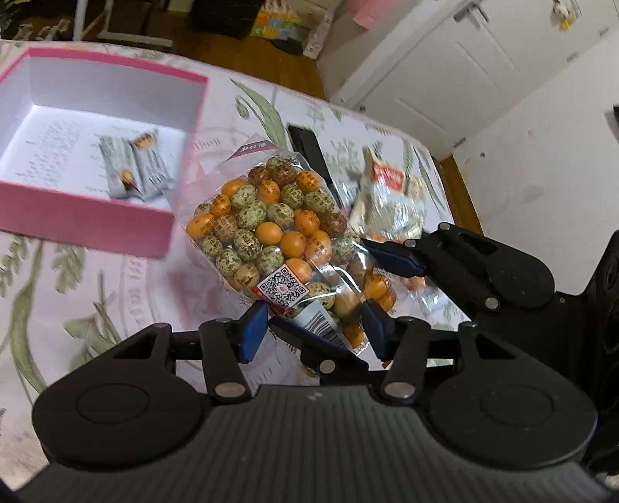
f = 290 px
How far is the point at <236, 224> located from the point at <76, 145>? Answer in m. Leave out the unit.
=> 0.304
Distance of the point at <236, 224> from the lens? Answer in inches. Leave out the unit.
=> 6.9
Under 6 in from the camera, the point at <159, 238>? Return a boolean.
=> false
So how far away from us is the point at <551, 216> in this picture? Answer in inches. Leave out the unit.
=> 48.4
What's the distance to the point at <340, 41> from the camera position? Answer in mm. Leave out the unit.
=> 1395
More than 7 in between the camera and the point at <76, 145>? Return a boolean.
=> true
